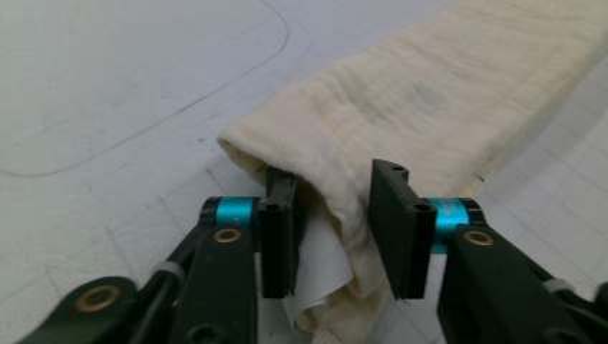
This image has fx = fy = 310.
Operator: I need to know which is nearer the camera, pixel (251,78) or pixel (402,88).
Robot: Pixel (402,88).
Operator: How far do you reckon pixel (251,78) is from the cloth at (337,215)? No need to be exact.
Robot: About 89 millimetres.
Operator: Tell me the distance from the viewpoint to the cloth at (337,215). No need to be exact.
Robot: About 86 millimetres.
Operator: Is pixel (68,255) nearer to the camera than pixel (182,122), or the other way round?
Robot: Pixel (68,255).
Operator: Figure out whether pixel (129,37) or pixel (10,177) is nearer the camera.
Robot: Pixel (10,177).
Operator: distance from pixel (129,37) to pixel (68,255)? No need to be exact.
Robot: About 109 millimetres.
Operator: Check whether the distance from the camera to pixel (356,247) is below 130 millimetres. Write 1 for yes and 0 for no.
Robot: 1
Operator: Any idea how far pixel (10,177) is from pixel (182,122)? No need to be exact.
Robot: About 65 millimetres.
